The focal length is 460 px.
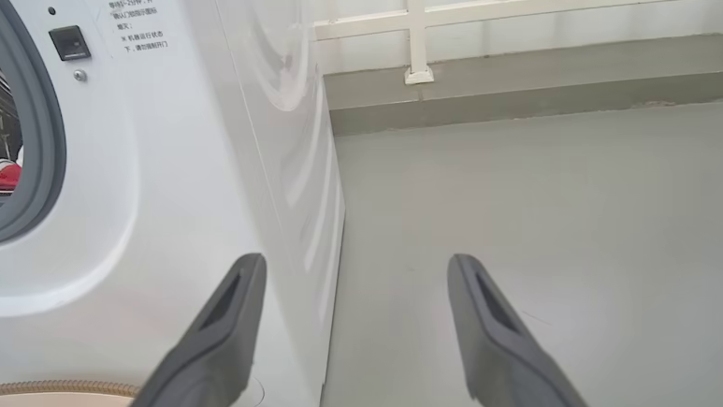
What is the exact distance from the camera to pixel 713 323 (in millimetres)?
625

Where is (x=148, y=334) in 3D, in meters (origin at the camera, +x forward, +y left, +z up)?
(0.470, 0.228, -0.140)

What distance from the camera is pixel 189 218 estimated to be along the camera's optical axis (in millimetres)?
378

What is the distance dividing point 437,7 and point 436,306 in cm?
84.1

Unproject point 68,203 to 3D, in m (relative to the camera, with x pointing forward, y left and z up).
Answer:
(0.401, 0.264, 0.000)

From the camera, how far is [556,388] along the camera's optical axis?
7.1 centimetres

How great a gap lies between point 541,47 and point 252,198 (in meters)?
1.277

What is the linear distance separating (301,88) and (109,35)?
31.4 cm

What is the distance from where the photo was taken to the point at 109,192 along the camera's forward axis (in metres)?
0.388

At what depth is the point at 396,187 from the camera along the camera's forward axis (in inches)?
39.82

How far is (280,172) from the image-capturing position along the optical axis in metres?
0.464

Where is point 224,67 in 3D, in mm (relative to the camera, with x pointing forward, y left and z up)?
(338, 101, 99)

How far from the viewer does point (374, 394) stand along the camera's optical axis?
1.958 feet

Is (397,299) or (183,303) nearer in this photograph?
(183,303)

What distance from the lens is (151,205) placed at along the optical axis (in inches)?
14.67

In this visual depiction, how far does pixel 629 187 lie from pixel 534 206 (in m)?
0.190

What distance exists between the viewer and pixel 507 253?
2.598 ft

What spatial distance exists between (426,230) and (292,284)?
44.1 centimetres

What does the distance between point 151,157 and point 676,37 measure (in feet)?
4.923

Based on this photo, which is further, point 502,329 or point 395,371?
point 395,371

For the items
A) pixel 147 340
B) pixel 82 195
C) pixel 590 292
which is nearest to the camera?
pixel 82 195

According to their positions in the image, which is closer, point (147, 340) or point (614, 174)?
point (147, 340)

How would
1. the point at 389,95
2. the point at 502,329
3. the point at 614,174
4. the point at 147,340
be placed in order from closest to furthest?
the point at 502,329 → the point at 147,340 → the point at 614,174 → the point at 389,95
